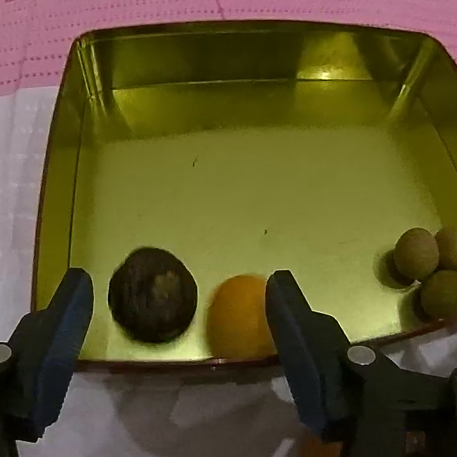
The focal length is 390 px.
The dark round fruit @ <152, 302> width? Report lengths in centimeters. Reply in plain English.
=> The dark round fruit @ <152, 302> is approximately 3.8 cm in width.
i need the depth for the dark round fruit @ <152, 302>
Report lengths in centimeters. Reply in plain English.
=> The dark round fruit @ <152, 302> lies at roughly 14.9 cm from the camera.
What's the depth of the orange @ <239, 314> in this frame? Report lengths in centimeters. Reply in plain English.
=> Along the camera's viewing axis, the orange @ <239, 314> is 14.6 cm out.
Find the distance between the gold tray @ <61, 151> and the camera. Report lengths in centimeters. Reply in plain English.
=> The gold tray @ <61, 151> has a depth from the camera of 18.0 cm.
